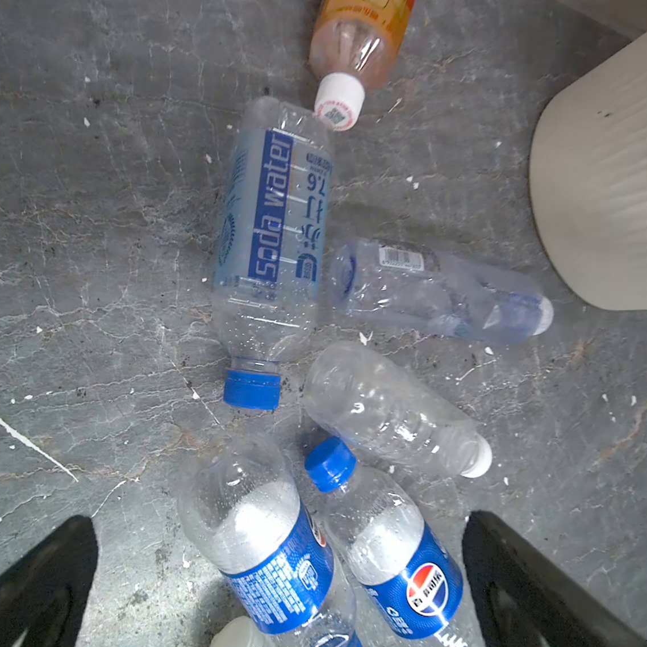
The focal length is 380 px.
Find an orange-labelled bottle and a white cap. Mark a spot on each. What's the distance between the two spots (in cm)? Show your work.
Orange-labelled bottle: at (359, 26), depth ≈ 23.5 cm
White cap: at (341, 95), depth ≈ 24.1 cm
Gap in the image plane ≈ 3.8 cm
Depth gap = 24.1 - 23.5 = 0.6 cm
Straight-line distance = √(gap in the image plane² + depth gap²) = √(3.8² + 0.6²) = 3.8 cm
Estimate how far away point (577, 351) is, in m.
0.370
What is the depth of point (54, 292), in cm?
21.5
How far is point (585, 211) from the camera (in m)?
0.316
